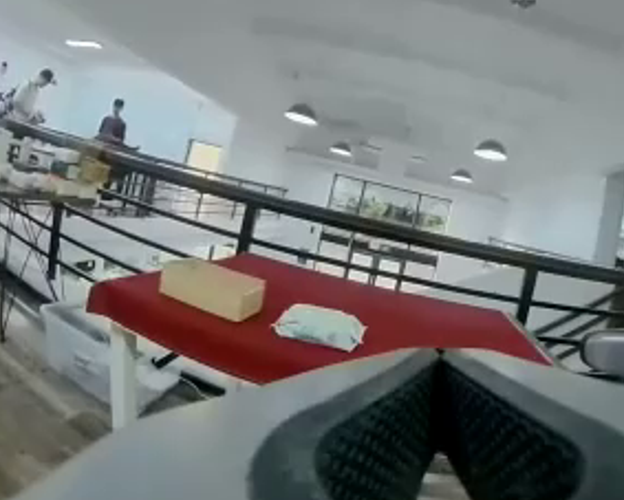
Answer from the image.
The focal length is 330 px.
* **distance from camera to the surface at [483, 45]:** 3.42 metres.
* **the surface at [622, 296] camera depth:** 2.37 metres.
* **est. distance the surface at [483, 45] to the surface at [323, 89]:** 3.36 metres.
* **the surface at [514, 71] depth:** 3.68 metres.
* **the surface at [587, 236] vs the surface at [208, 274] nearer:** The surface at [208, 274].
